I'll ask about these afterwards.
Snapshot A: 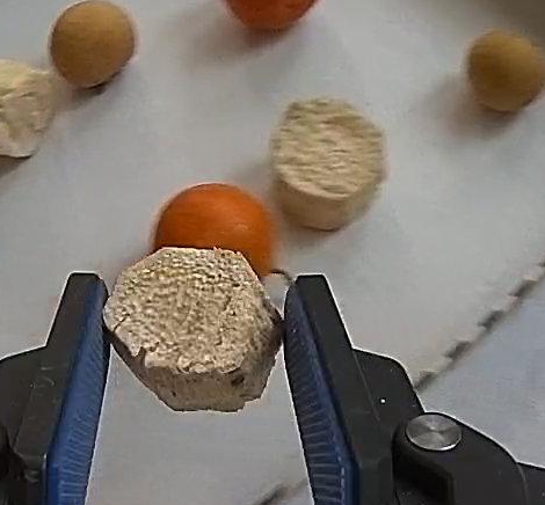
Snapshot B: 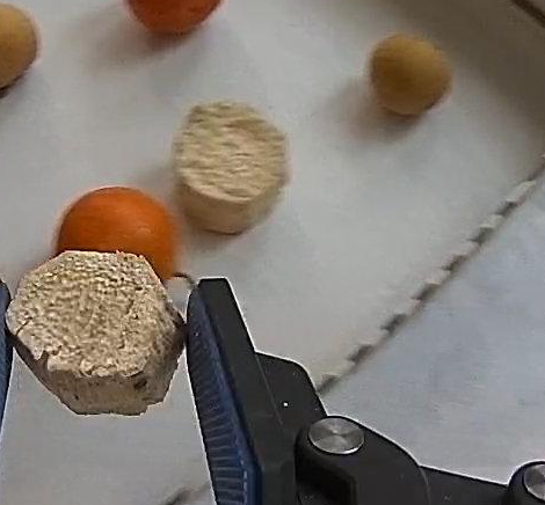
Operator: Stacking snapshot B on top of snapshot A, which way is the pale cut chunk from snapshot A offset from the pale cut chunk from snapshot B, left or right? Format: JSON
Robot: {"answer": "right"}
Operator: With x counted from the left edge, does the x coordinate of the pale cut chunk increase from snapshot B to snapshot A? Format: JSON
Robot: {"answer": "yes"}
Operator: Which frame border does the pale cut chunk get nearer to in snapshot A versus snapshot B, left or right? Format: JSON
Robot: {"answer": "right"}
